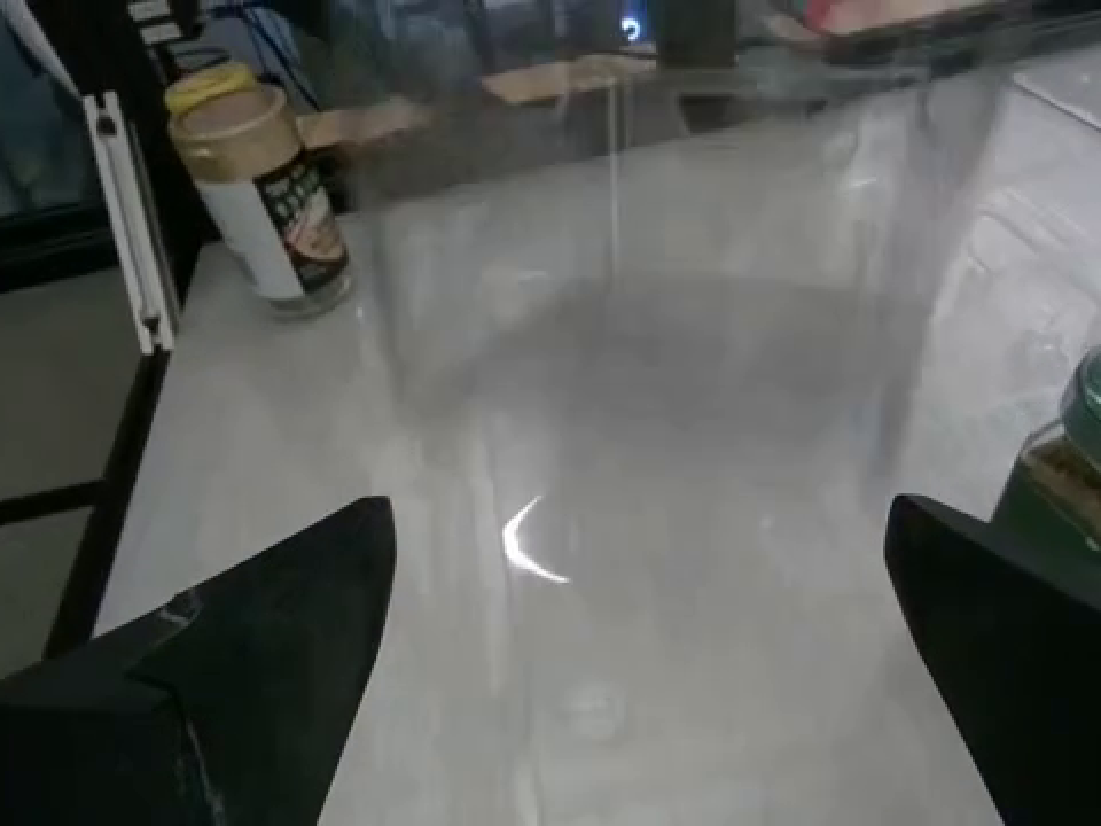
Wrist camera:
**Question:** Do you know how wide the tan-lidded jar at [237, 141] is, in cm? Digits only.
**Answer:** 5.7

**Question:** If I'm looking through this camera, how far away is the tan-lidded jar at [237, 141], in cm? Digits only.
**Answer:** 36.1

